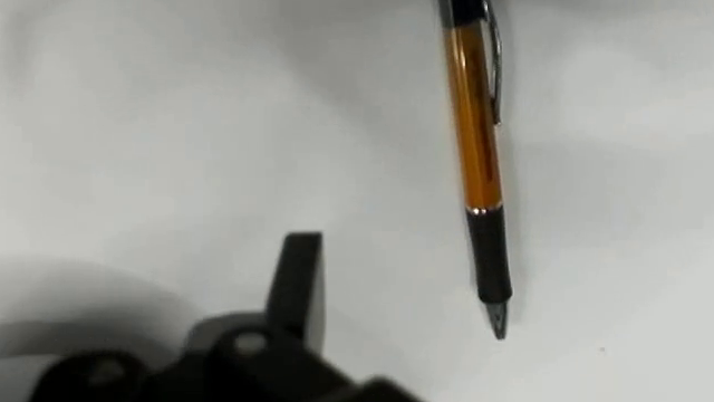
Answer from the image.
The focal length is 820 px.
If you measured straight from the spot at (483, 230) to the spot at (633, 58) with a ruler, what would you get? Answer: 7.1 cm
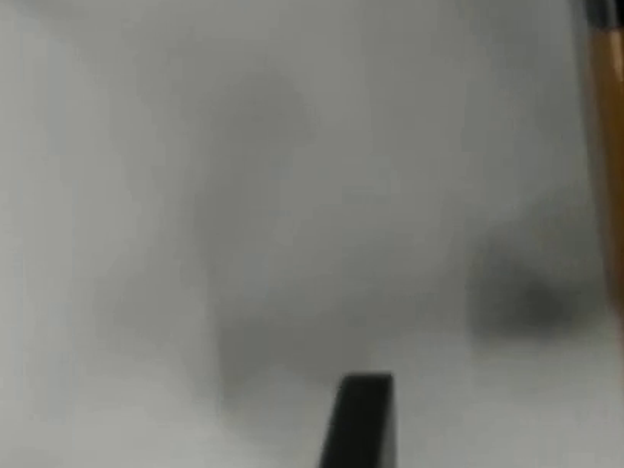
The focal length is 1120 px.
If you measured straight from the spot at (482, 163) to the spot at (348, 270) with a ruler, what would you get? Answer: 2.6 cm
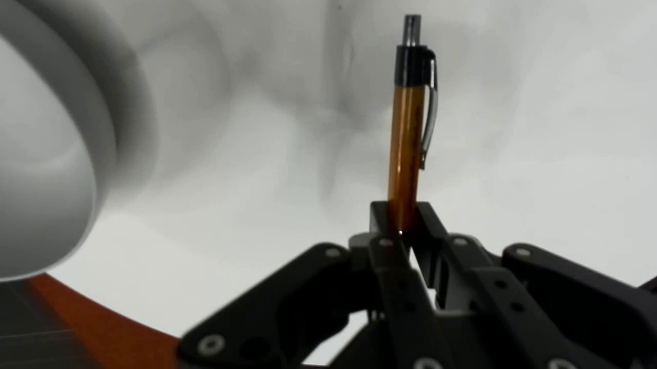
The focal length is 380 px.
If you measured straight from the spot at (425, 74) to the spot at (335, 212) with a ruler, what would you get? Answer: 15.1 cm
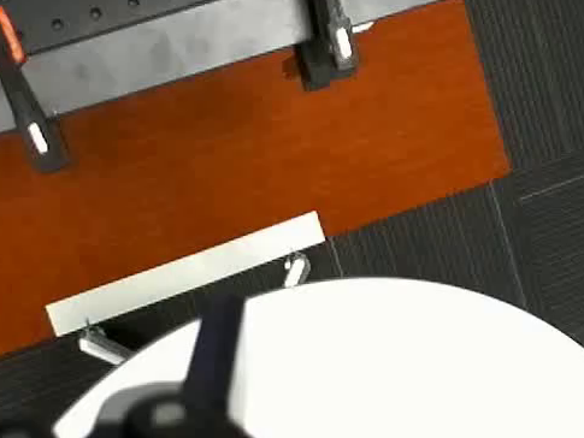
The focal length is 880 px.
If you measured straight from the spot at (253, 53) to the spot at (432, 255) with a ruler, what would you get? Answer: 84.9 cm
